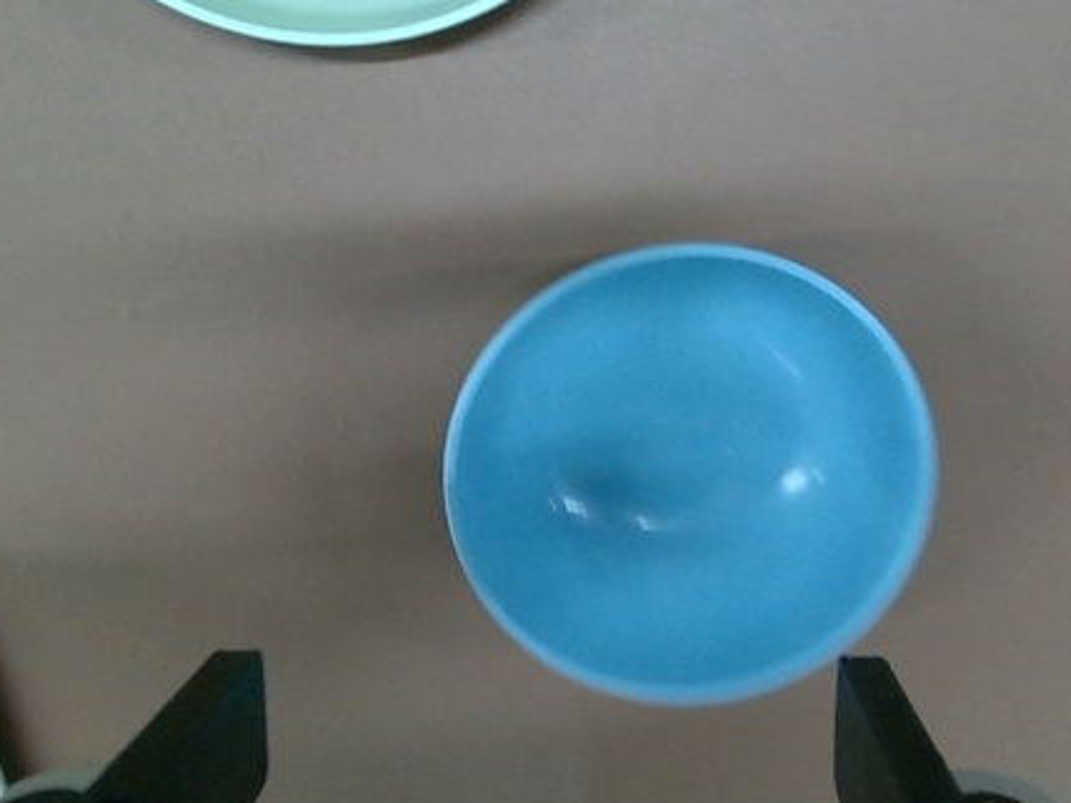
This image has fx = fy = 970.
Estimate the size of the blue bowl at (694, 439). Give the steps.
Physical size ≈ 13.3 cm
Edges: (446, 474), (934, 474)
Apparent size = 934 - 446 = 488 px
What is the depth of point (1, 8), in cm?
28.4
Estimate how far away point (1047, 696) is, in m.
0.344
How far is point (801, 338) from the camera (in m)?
0.282
